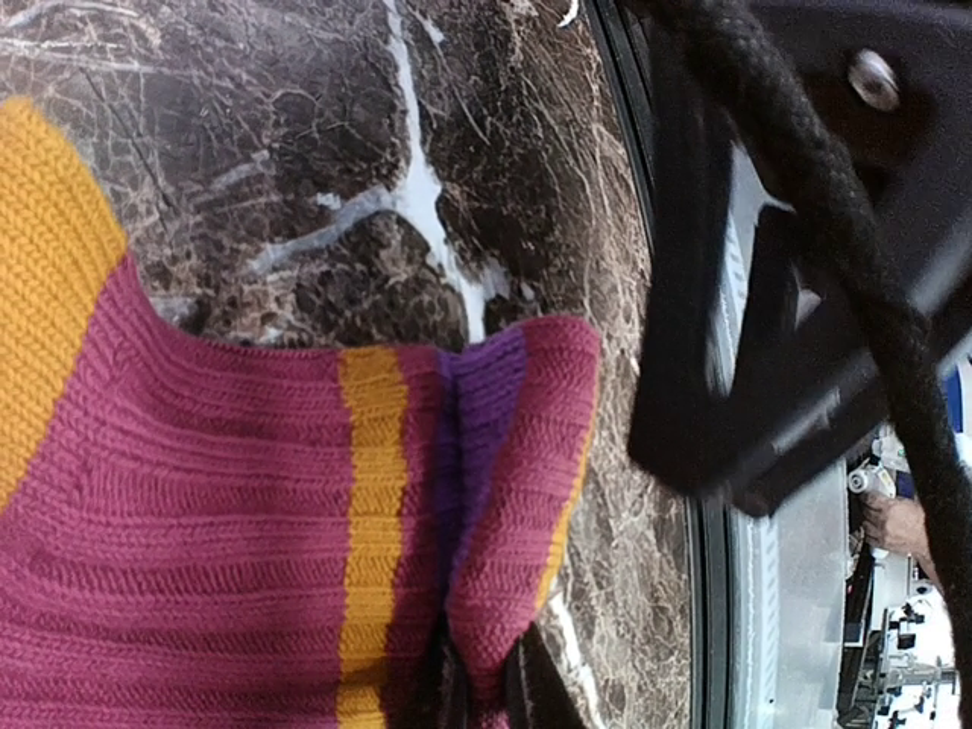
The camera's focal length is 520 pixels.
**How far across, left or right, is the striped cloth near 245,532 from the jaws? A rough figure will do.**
Left by 3 cm.

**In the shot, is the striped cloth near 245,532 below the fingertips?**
No.

